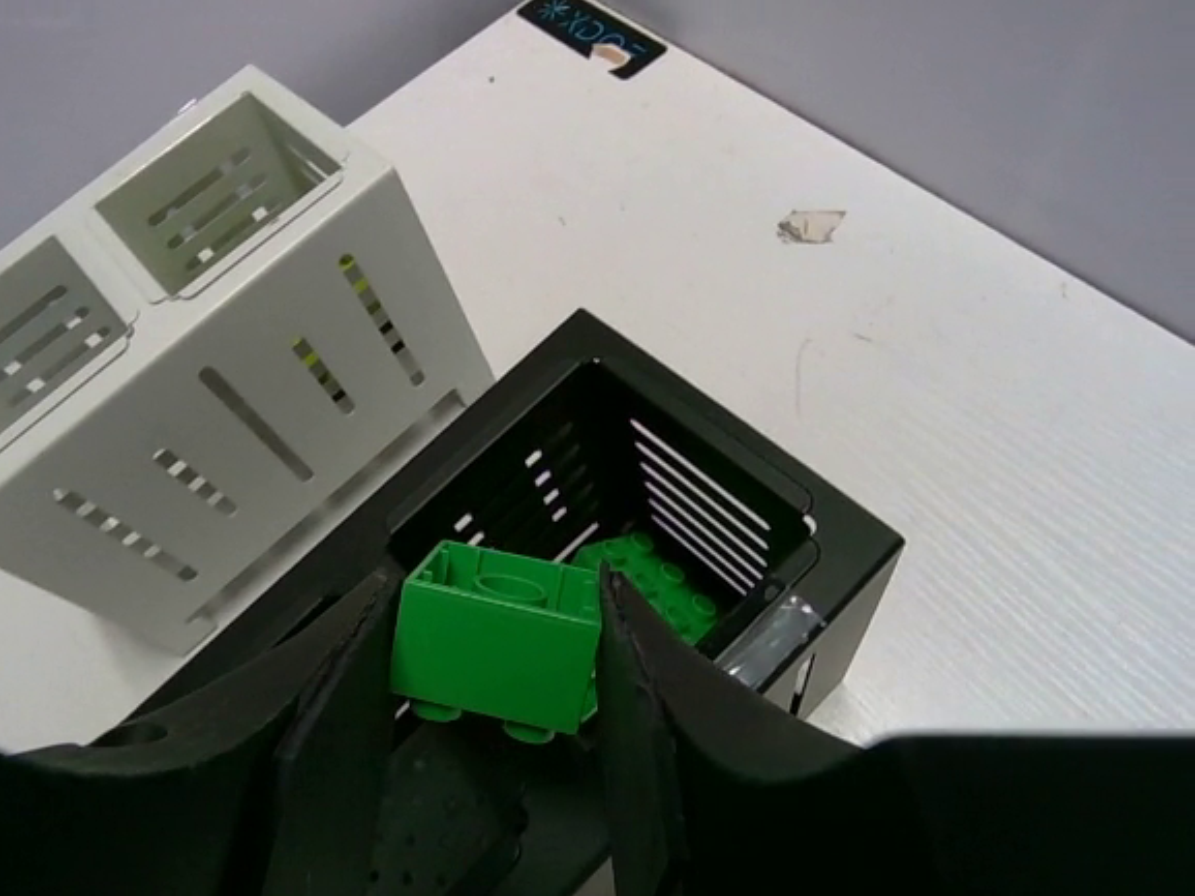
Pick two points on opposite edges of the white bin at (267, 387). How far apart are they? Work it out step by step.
True size ≈ 15.4 cm
Edges: (55, 209), (297, 526)
Size in the image = √((297 − 55)² + (526 − 209)²) = 399 px
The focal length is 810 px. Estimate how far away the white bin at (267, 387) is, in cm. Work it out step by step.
Depth = focal length × true size ÷ size in the image = 810 × 15.4 ÷ 399 = 31.3 cm
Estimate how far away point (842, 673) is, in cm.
27.3
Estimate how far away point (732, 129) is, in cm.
42.8
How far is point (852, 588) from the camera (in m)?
0.178
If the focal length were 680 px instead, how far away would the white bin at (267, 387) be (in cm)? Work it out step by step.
Depth = focal length × true size ÷ size in the image = 680 × 15.4 ÷ 399 = 26.2 cm
